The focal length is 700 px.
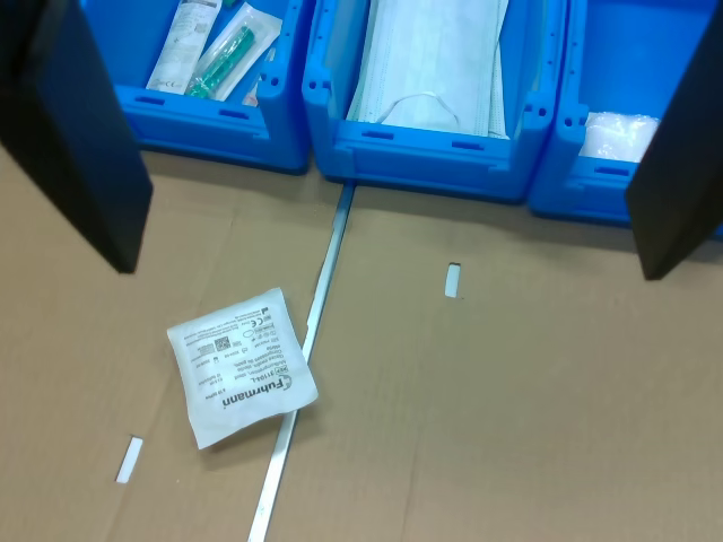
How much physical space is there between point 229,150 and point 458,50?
0.193m

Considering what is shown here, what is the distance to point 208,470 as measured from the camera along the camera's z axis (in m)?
0.405

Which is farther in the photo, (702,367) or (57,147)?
(702,367)

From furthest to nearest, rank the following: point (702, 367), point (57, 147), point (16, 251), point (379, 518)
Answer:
point (16, 251), point (702, 367), point (379, 518), point (57, 147)

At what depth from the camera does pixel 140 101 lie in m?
0.481

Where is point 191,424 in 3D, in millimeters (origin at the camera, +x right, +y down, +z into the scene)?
(-98, 87, 396)

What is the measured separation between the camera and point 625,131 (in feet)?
1.619

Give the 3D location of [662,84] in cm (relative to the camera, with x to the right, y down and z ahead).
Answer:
(22.8, -14.2, 53.8)

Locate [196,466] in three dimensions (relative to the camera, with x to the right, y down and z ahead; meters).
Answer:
(-0.098, 0.115, 0.406)

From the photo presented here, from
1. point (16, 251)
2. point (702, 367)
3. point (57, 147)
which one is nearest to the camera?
point (57, 147)

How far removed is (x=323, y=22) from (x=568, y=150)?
0.167 m

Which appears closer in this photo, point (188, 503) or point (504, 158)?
point (188, 503)

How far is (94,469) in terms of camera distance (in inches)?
16.00

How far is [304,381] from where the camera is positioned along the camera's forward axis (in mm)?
402

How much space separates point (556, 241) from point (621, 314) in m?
0.067

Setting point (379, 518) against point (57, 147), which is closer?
point (57, 147)

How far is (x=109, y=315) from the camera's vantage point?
0.461 m

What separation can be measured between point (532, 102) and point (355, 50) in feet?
0.563

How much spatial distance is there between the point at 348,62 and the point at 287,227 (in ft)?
0.415

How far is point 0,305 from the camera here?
0.466m

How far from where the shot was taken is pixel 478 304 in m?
0.462

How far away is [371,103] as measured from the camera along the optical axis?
517mm

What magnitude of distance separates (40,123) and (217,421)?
12.88 inches
